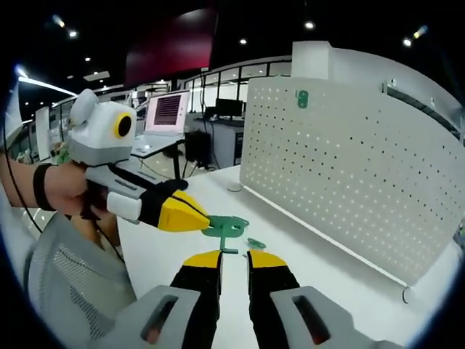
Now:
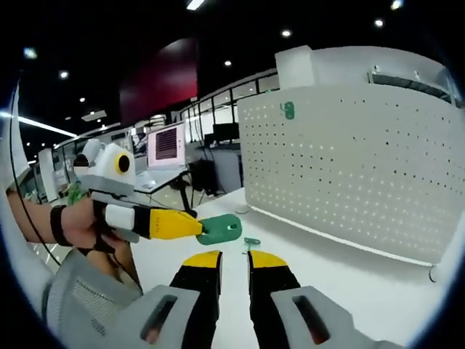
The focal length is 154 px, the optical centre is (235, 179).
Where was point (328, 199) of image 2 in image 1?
[324, 195]
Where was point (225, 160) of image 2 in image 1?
[222, 135]
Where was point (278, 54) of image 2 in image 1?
[296, 43]
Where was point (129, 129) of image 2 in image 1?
[131, 92]
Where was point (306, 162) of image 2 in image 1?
[310, 154]
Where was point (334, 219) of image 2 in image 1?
[325, 216]
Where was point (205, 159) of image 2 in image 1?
[204, 131]
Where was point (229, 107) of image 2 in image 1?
[236, 84]
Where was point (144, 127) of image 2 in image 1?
[146, 91]
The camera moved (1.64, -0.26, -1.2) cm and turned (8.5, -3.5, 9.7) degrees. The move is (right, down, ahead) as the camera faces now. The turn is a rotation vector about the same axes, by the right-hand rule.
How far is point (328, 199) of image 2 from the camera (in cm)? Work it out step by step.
In image 1: (324, 195)
Lens distortion: too large to triangulate
Depth ≈ 31.4 cm
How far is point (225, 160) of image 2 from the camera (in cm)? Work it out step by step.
In image 1: (222, 135)
Lens distortion: small
Without the rotation = (222, 135) rotated by (-8.5, 3.5, -9.7) degrees = (227, 161)
Parallax in x = 227 - 225 = 2 px, too small to triangulate
Depth ≈ 246.4 cm
